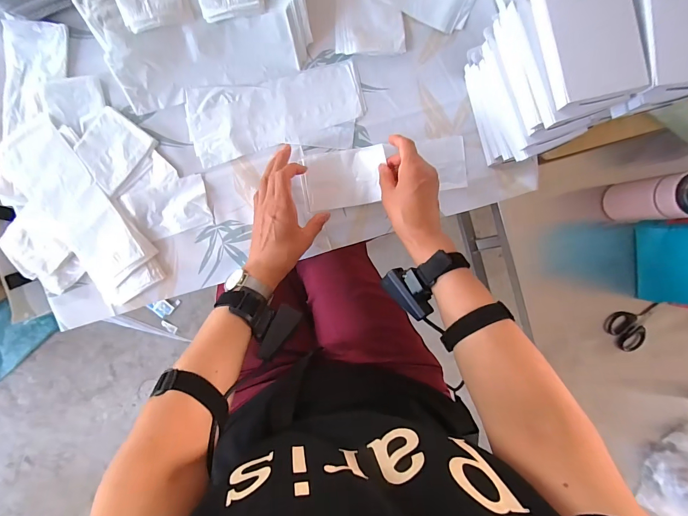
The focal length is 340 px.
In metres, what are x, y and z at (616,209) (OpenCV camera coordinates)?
(0.459, -0.082, 0.592)

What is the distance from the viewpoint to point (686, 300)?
21.10 inches

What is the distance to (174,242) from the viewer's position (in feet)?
1.688

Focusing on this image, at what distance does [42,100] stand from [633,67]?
2.450 feet

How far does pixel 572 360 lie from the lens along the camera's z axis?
623 millimetres

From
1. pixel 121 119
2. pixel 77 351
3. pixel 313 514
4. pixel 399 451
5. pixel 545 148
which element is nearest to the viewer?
pixel 313 514

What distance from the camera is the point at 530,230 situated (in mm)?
647

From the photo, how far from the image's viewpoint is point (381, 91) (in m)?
0.523

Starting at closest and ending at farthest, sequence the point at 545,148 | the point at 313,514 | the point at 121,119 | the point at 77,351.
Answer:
the point at 313,514
the point at 545,148
the point at 121,119
the point at 77,351

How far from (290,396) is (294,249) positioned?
0.590 feet

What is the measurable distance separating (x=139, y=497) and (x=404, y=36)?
0.627m

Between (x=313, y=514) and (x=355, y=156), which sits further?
(x=355, y=156)

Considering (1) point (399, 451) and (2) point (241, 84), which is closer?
(1) point (399, 451)

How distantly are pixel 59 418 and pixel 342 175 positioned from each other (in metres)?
1.185

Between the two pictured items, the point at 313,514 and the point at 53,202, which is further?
the point at 53,202

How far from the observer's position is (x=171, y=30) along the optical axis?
45.1 centimetres

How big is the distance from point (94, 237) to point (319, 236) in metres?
0.329

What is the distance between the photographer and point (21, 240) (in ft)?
1.598

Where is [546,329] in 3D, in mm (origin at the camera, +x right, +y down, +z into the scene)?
(356, 126, 617)

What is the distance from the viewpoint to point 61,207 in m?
0.490

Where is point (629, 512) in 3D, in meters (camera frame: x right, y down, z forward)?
(0.197, 0.176, 0.243)

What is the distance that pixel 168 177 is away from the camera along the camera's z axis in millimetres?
505

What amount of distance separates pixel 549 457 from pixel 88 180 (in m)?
0.639
